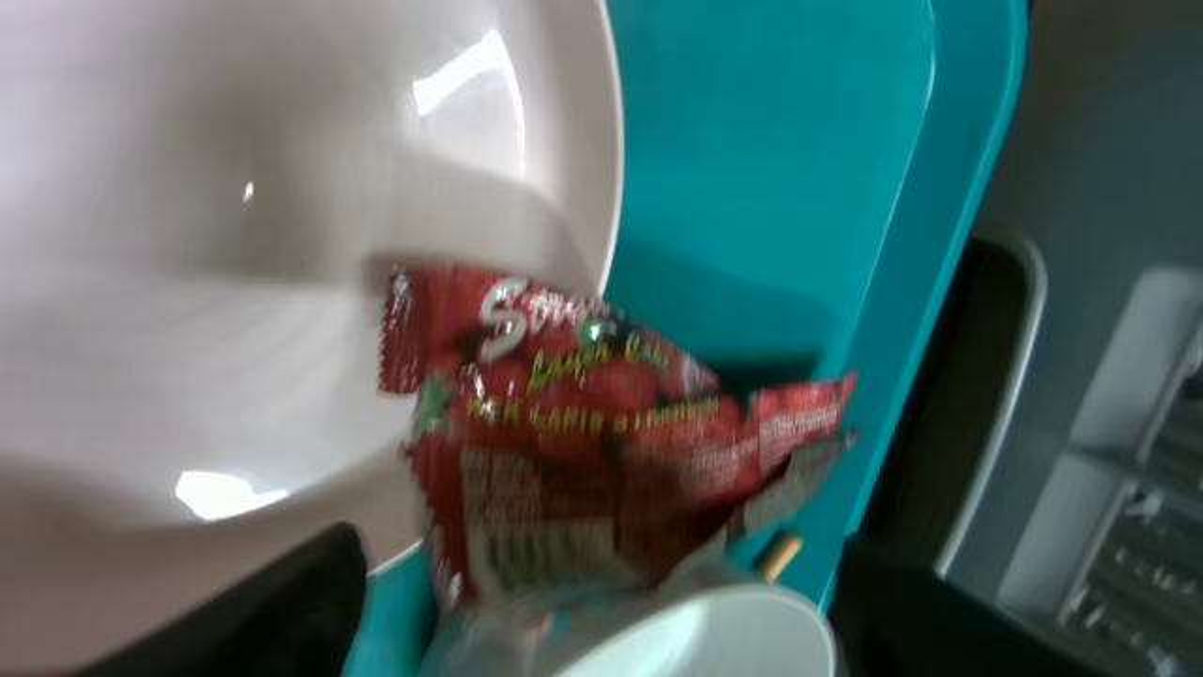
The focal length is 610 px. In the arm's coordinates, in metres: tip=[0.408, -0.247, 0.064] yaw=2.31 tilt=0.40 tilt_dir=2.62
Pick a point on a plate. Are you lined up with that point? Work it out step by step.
Plate: pixel (260, 147)
Spot straight below the gripper: (559, 493)
Error right in the picture ~ -0.045 m
Error up in the picture ~ 0.060 m
Picture right, in the arm's axes = (cos(yaw), sin(yaw)) = (cos(2.31), sin(2.31)) = (-0.674, 0.739)
Picture up, in the arm's axes = (-sin(yaw), cos(yaw)) = (-0.739, -0.674)
Move = error right * picture right + error up * picture up = -0.045 * (-0.674, 0.739) + 0.060 * (-0.739, -0.674) = (-0.014, -0.074) m
Target = tip + move = (0.408, -0.247) + (-0.014, -0.074) = (0.394, -0.321) m
Length of the move = sqrt((-0.014)**2 + (-0.074)**2) = 0.075 m
Lined up (within 0.02 m)? 0.075 >= 0.02, so no
